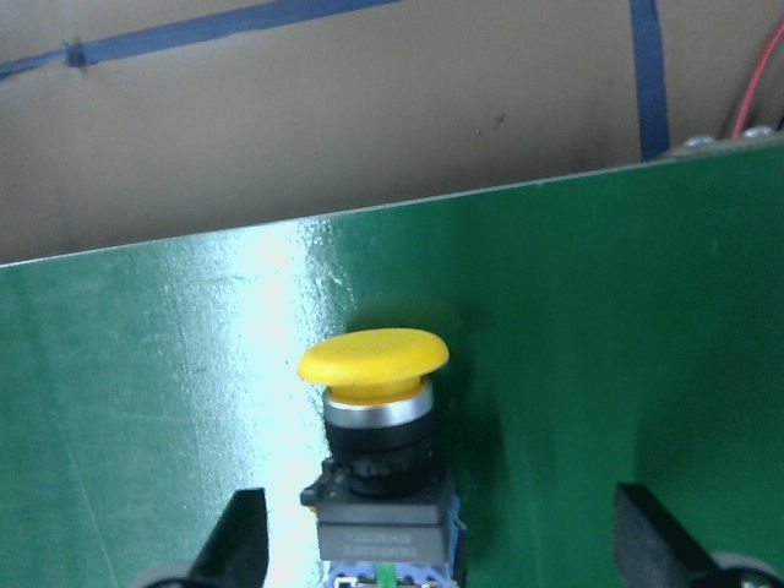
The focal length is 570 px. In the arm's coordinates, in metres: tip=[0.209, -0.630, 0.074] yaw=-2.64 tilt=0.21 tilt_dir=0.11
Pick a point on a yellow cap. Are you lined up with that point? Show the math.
Yellow cap: pixel (376, 366)
Where the gripper would land: (436, 499)
Error right in the picture ≈ -0.012 m
Error up in the picture ≈ 0.040 m
Picture right, in the arm's axes = (cos(yaw), sin(yaw)) = (cos(-2.64), sin(-2.64)) = (-0.877, -0.481)
Picture up, in the arm's axes = (-sin(yaw), cos(yaw)) = (0.481, -0.877)
Move = error right × picture right + error up × picture up = -0.012 × (-0.877, -0.481) + 0.040 × (0.481, -0.877) = (0.030, -0.029) m
New position = tip + move = (0.209, -0.630) + (0.030, -0.029) = (0.239, -0.659) m
Length of the move = √(0.030² + (-0.029)²) = 0.042 m
Lined up (within 0.02 m)? 0.042 ≥ 0.02, so no
